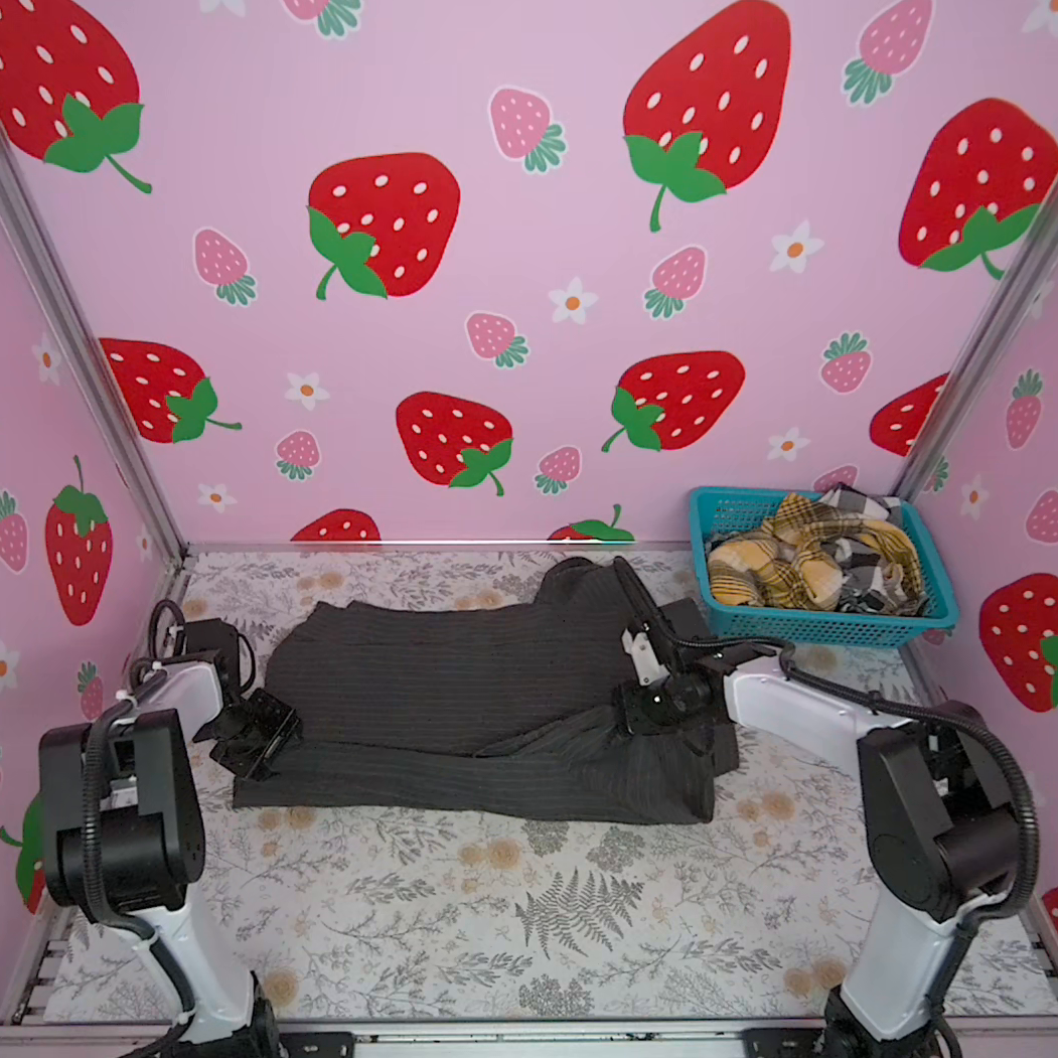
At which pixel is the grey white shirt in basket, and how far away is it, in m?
(867, 584), 1.007 m
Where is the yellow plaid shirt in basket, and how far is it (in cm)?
(781, 564), 107.3 cm
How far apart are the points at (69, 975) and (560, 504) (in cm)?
91.3
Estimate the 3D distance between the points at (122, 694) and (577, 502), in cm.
80.5
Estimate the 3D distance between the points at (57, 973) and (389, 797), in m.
0.41
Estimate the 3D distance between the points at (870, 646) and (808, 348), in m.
0.44
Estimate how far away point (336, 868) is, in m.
0.89
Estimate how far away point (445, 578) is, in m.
1.19
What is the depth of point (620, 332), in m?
0.99
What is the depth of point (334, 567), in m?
1.21
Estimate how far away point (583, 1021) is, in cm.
78.9
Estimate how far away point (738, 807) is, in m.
0.95
